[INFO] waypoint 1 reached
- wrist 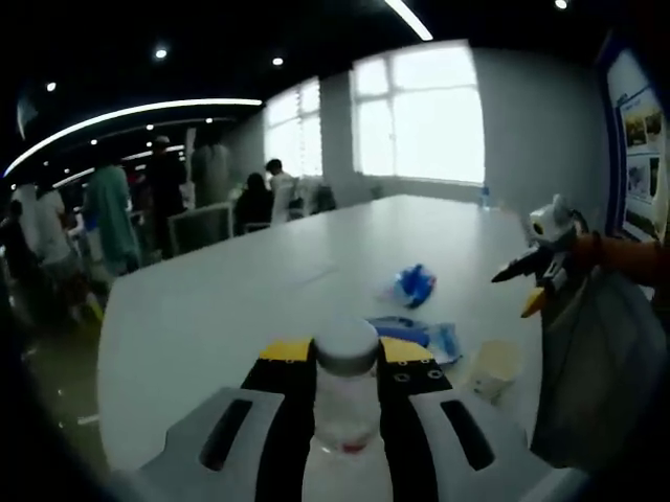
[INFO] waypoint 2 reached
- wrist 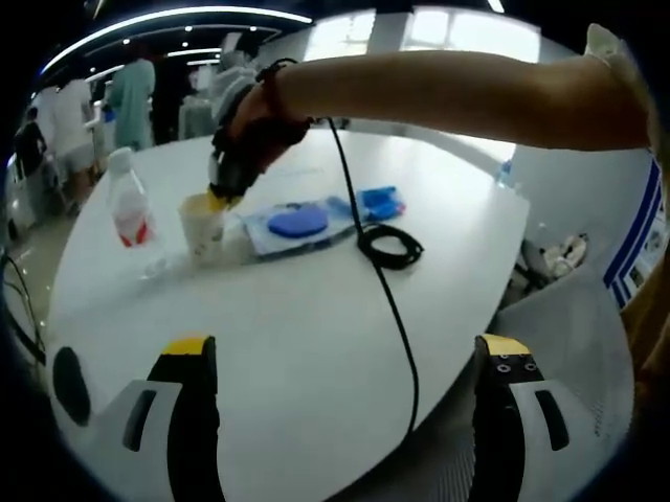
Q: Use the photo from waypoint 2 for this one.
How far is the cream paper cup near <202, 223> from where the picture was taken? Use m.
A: 0.2
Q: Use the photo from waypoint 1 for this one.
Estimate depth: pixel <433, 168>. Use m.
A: 2.3
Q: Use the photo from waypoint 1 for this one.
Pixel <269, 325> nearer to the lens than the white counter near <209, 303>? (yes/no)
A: Yes
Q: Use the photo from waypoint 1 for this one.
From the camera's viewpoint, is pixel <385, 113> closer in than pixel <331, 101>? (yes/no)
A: Yes
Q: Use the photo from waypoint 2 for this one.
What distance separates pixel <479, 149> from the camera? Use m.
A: 1.9
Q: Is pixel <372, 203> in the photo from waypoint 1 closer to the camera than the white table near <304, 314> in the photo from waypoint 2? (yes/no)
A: No
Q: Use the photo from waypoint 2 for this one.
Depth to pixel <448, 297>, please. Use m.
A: 0.3
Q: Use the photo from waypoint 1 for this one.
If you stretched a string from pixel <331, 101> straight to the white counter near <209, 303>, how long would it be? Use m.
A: 3.4
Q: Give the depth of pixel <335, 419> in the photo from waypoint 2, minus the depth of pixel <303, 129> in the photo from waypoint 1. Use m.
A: -3.2
